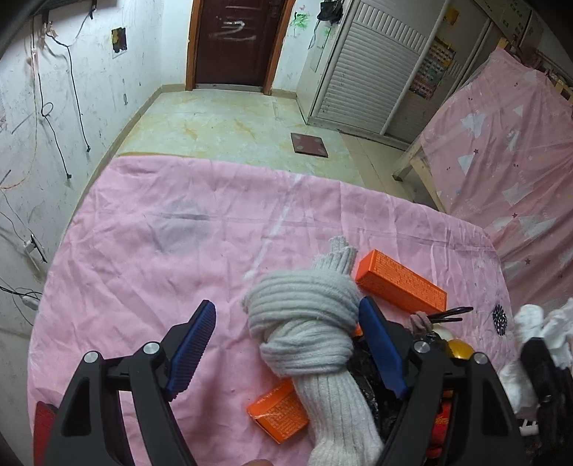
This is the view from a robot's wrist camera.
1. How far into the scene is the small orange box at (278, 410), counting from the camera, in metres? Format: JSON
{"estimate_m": 0.093}
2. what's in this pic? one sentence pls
Black gripper fingers reach toward a knotted grey knit item lying among orange boxes and other clutter on a pink sheet, with a tiled floor and a brown door behind.
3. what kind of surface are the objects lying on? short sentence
They're on a flat surface covered with a wrinkled pink sheet.
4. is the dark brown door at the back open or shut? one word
Shut
